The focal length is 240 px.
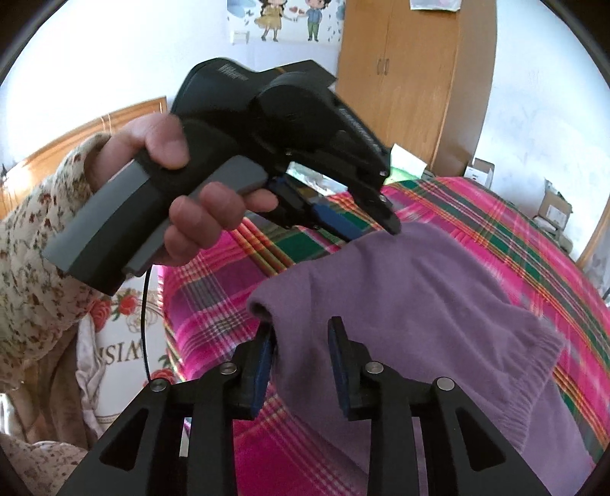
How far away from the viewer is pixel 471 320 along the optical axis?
0.136 m

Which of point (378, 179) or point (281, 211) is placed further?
point (281, 211)

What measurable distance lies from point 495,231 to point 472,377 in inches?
12.96

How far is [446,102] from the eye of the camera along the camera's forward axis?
0.719m

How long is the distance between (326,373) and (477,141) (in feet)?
5.327

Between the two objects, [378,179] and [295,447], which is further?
[378,179]

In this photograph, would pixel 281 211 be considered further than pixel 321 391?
Yes

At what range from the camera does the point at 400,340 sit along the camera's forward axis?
12.7 cm

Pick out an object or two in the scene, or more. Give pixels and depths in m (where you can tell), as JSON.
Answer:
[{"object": "floral sleeve", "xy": [34, 229]}, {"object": "floral pillow", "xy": [114, 324], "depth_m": 0.449}, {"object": "wardrobe", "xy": [412, 76], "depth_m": 0.781}, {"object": "sweater", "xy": [419, 290], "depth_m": 0.157}]

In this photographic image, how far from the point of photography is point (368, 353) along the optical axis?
0.290ft

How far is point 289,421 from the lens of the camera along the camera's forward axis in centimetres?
11.8

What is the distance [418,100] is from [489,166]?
64.5 centimetres

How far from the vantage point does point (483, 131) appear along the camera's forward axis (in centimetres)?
98.1

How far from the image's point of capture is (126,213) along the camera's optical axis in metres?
0.075

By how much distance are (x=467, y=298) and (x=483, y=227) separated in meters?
0.251

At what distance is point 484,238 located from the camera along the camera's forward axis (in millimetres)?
286

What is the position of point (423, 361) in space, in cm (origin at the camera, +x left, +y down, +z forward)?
(-6.9, 5.7, 11.5)

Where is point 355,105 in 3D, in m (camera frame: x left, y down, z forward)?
(-0.315, -0.949, 1.182)
